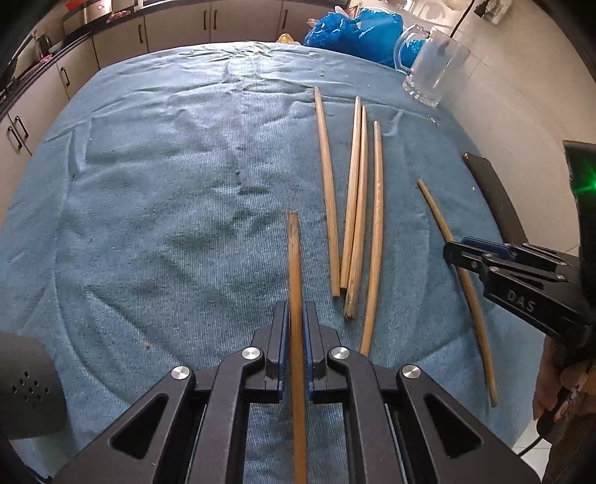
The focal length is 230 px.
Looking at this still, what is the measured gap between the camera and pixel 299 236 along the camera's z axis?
149 mm

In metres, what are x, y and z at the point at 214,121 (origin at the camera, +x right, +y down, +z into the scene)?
(-0.076, -0.117, 0.178)

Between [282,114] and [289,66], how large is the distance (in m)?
0.144

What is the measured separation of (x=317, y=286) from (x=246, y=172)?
9.7 cm

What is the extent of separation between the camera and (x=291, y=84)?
226 millimetres

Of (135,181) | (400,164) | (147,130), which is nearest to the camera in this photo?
(135,181)

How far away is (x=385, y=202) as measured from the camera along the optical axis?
0.177 meters

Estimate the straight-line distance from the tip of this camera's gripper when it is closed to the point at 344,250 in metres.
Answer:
0.050

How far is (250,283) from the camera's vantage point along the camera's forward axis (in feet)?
0.429

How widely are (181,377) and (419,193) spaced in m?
0.227

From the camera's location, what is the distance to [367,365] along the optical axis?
70 mm

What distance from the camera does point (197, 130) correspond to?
6.72 inches

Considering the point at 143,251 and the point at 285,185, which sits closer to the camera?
the point at 143,251

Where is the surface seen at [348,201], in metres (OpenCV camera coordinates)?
(0.039, -0.035, 0.164)

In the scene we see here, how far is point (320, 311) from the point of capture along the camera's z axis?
0.434ft

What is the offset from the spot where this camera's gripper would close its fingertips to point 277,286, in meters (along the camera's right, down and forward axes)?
(-0.011, -0.013, 0.003)

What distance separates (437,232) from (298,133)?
0.510 feet

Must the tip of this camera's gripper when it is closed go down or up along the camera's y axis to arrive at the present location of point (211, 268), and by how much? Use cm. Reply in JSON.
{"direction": "up", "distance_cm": 2.3}

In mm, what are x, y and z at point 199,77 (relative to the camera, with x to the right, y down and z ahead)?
(-121, -216, 209)

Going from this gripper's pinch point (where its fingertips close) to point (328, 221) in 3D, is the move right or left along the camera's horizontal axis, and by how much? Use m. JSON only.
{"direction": "right", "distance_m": 0.022}

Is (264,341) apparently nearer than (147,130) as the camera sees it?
Yes

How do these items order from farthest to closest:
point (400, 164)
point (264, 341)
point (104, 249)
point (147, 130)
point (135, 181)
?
point (400, 164)
point (147, 130)
point (135, 181)
point (104, 249)
point (264, 341)

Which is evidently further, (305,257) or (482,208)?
(482,208)

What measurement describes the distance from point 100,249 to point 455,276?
280 mm

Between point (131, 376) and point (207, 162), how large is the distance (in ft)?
0.519

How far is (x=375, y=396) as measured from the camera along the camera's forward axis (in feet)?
0.181

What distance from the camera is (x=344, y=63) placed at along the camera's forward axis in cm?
29.9
